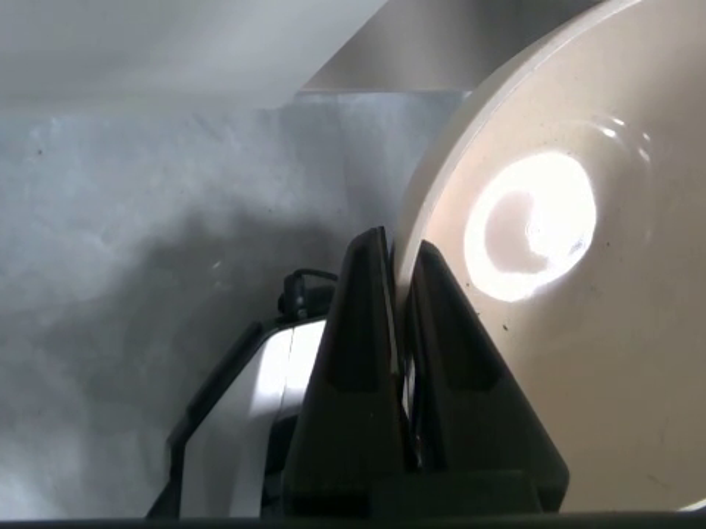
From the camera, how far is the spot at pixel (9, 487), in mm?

around 618 millimeters

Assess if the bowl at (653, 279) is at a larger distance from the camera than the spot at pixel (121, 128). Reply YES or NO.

NO

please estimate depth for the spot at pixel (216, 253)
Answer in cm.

around 70.4 centimeters

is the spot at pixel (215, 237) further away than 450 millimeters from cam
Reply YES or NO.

YES

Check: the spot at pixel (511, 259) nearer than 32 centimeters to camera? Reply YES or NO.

YES

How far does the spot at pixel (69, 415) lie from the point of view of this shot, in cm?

around 64.2 centimeters

